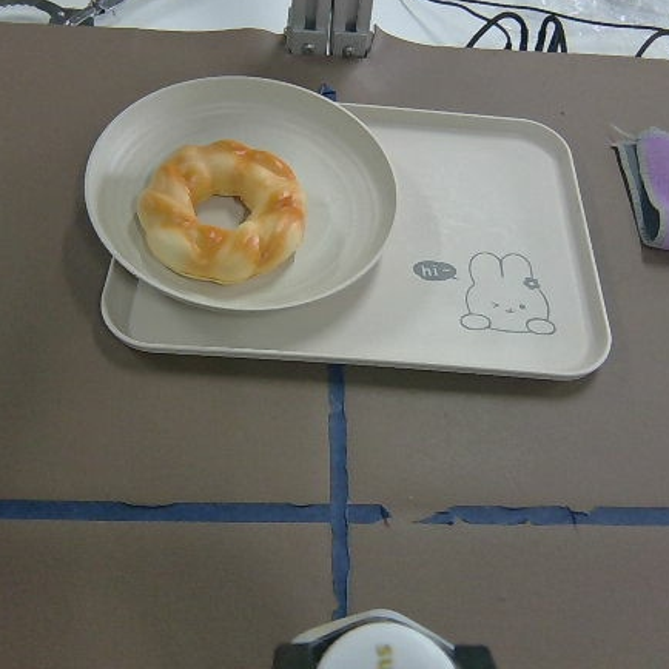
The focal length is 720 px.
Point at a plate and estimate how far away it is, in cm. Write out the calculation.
Pixel: (341, 167)
Endpoints: (85, 194), (395, 194)
Span in pixels = 395 − 85 = 310 px
Actual span ≈ 19.6 cm
Depth = focal length × actual span ÷ span in pixels = 720 × 19.6 ÷ 310 = 45.5 cm
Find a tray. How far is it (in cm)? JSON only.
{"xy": [484, 284], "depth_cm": 46.6}
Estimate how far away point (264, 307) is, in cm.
40.6
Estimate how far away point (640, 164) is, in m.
0.534
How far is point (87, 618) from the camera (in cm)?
33.7
